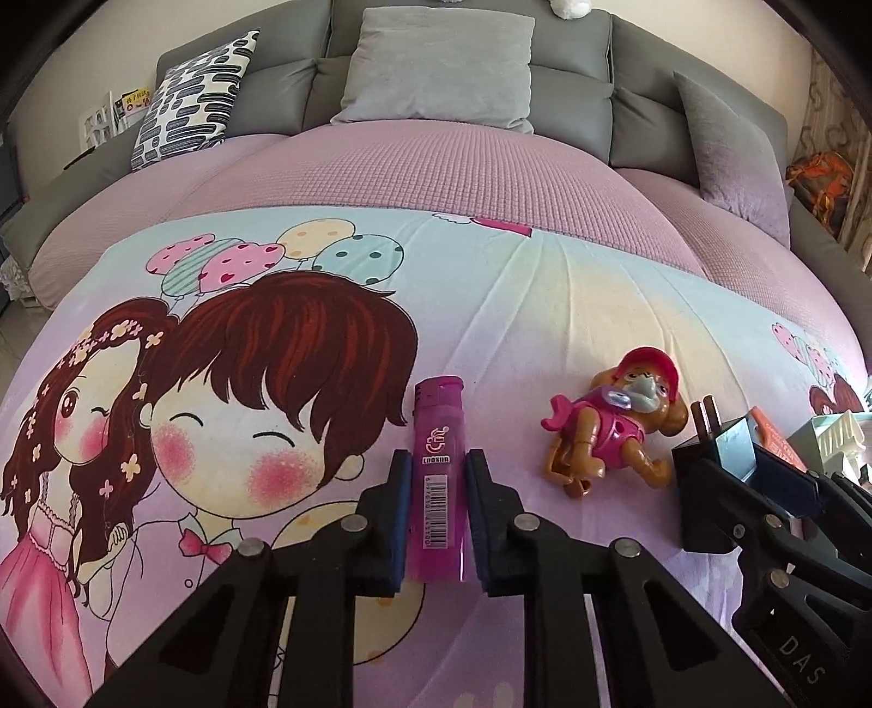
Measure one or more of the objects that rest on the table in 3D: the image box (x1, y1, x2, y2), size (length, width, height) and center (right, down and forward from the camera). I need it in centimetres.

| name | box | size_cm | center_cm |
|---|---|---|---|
| toy dog figurine | [541, 347, 688, 498] | [6.9, 5.6, 3.2] | [7.5, 3.1, 12.0] |

